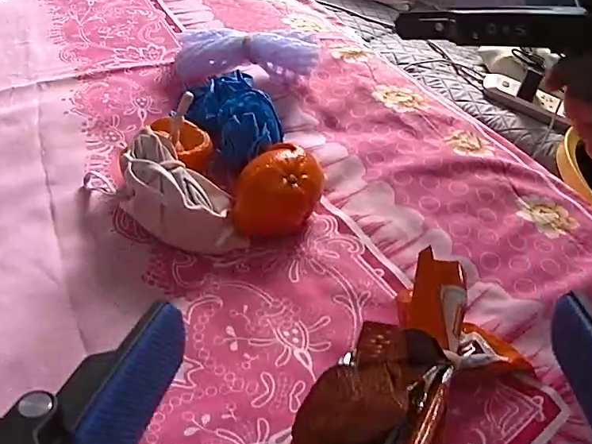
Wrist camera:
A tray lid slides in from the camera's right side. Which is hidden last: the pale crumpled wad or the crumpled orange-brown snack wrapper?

the pale crumpled wad

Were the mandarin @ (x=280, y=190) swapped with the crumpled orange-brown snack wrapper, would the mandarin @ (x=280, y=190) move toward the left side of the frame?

no

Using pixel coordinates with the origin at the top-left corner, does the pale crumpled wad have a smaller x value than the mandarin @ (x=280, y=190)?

yes

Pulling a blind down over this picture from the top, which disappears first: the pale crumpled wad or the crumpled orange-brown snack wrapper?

the pale crumpled wad

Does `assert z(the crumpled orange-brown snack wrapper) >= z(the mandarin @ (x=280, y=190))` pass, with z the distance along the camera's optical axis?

no

